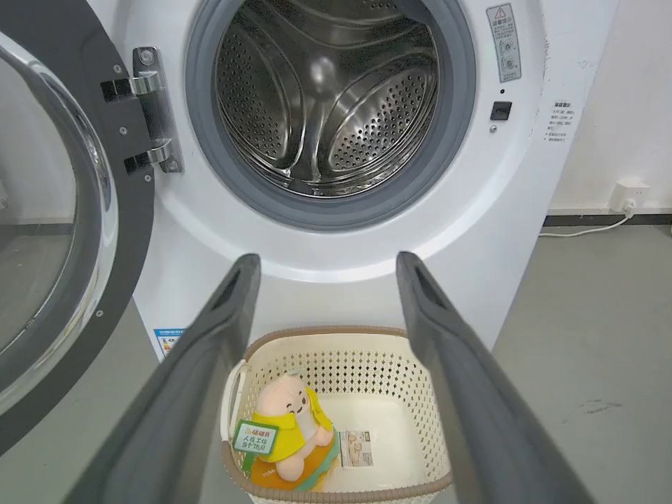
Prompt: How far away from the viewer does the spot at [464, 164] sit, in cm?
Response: About 44.4 cm.

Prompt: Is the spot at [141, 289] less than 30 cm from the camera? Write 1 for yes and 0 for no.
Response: 0

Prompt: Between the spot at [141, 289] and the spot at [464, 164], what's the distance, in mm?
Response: Around 496 mm.

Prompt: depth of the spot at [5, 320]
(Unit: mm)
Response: Close to 287 mm.

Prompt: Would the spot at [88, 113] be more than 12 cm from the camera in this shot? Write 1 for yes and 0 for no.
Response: 1

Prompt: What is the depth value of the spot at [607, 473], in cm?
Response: Maybe 50.9 cm.

